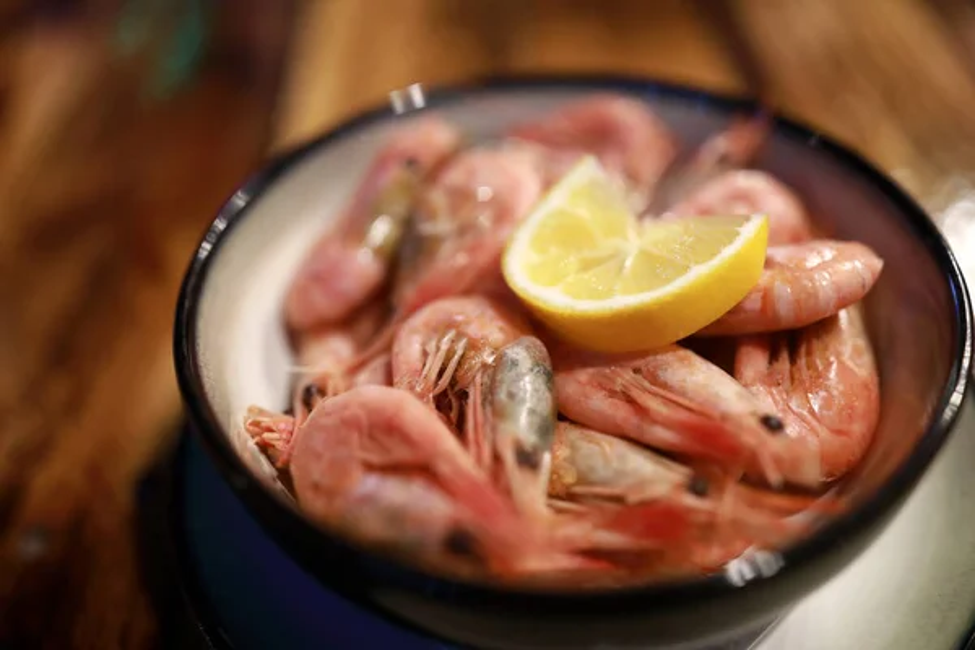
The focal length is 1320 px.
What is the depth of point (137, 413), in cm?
32.6
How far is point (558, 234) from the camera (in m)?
0.28
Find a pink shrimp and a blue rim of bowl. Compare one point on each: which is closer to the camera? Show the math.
Pink shrimp: pixel (408, 485), depth ≈ 23.8 cm
Blue rim of bowl: pixel (486, 595), depth ≈ 21.3 cm
Comparison: 21.3 < 23.8
Answer: blue rim of bowl
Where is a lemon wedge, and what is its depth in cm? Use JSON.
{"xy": [626, 267], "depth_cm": 27.2}
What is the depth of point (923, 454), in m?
0.23
